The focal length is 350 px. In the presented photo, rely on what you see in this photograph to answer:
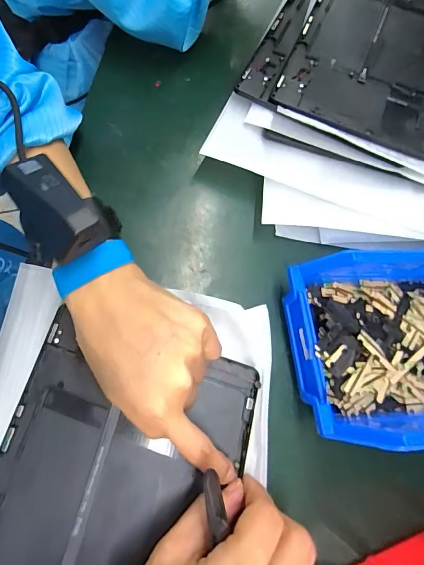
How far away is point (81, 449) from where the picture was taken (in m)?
0.255

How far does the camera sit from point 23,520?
9.55 inches

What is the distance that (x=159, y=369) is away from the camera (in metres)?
0.213

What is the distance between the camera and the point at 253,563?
206 millimetres

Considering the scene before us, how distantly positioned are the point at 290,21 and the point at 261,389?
0.335 meters

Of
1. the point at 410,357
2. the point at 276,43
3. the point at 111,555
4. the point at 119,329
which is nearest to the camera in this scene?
the point at 119,329

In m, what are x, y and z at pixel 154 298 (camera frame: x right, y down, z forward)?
(-0.039, 0.007, 0.229)

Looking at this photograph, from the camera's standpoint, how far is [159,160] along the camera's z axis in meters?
0.312

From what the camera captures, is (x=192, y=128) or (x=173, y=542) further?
(x=192, y=128)

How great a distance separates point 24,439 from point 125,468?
0.071 meters

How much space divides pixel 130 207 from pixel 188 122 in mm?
108

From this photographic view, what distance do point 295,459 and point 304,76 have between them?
0.998ft

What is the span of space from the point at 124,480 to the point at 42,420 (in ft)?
0.217

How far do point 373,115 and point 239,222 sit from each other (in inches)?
5.70

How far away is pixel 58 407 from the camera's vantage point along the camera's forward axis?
0.257m

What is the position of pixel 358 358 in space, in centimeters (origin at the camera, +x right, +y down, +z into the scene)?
(9.3, 4.3, 27.7)

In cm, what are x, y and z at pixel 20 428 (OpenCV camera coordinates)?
(-13.4, 9.5, 24.9)

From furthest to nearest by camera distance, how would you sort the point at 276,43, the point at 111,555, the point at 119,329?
the point at 276,43, the point at 111,555, the point at 119,329

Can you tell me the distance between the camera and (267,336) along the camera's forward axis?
28.8 centimetres

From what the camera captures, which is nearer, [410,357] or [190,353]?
[190,353]

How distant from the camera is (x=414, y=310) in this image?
11.38 inches

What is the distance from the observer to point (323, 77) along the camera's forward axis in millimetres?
306

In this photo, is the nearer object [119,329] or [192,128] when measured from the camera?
[119,329]
